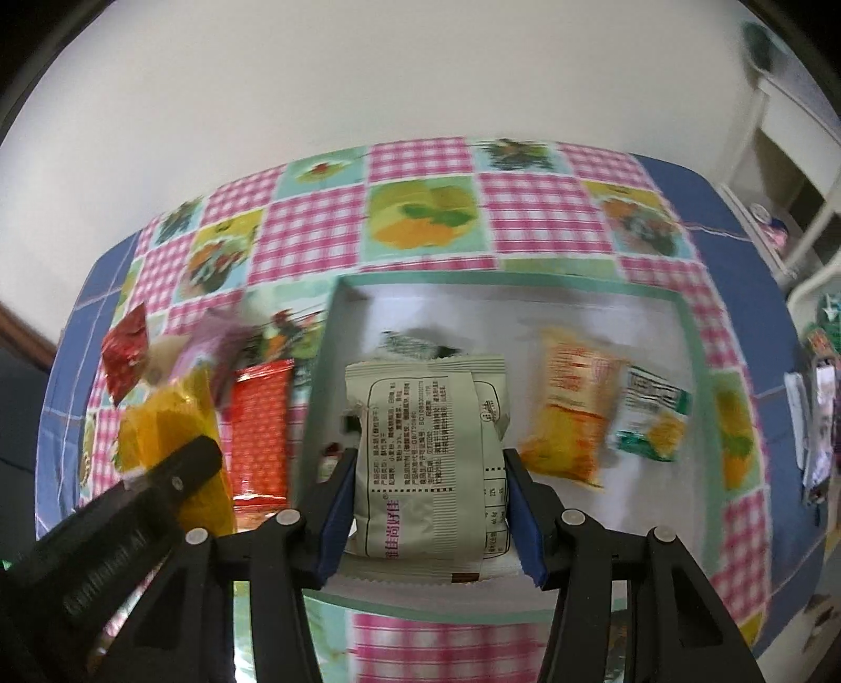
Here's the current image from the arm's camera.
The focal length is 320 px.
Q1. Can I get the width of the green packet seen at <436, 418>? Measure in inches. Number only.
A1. 1.9

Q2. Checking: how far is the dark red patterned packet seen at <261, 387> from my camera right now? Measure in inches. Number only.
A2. 9.2

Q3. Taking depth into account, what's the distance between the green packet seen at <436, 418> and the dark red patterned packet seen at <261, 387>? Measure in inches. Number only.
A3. 7.3

